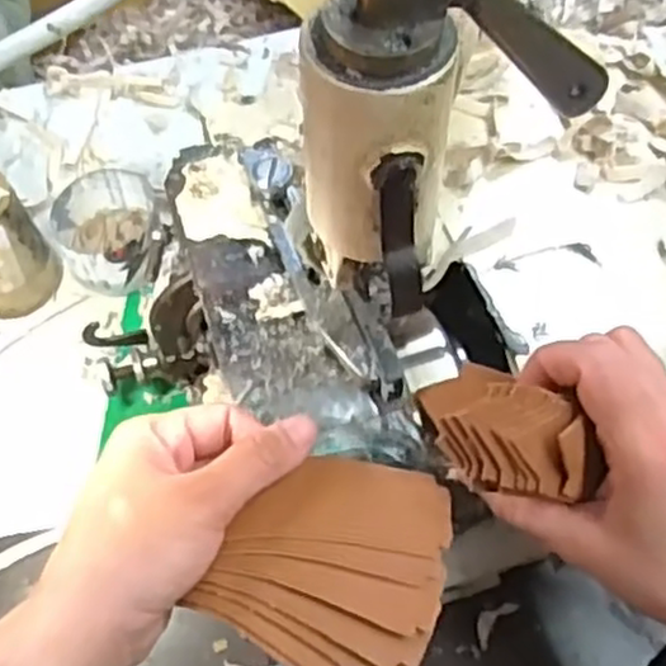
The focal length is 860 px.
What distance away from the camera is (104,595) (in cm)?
29.1

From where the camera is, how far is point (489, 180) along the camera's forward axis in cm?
44.1

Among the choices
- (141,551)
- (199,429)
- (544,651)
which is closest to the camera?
(141,551)

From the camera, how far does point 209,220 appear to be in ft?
1.411

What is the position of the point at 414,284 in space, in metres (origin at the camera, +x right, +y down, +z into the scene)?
(0.029, -0.017, 0.308)

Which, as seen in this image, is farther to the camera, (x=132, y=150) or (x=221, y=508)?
(x=132, y=150)

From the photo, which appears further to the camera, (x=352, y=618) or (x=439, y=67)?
(x=352, y=618)

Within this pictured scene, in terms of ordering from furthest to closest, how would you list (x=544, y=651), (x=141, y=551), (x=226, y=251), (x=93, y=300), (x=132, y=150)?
(x=132, y=150) > (x=93, y=300) > (x=544, y=651) > (x=226, y=251) > (x=141, y=551)

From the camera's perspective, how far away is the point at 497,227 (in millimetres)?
421

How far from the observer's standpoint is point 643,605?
331 mm

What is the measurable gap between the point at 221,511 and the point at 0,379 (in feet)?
0.923

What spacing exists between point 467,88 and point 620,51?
90 millimetres

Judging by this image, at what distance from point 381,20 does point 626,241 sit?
21.8cm

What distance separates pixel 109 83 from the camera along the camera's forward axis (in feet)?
2.142

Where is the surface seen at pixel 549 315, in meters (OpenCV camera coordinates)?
(0.100, -0.009, 0.403)

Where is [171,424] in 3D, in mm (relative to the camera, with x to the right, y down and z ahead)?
(-64, 36, 340)

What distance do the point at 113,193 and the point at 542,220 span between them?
11.51 inches

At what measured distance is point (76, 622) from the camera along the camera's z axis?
0.287m

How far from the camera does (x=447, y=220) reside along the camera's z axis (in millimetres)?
426

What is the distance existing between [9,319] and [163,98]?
216 millimetres

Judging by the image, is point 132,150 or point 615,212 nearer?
point 615,212

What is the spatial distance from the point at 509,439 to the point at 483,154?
0.176 metres

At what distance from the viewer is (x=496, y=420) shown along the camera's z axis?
323 mm
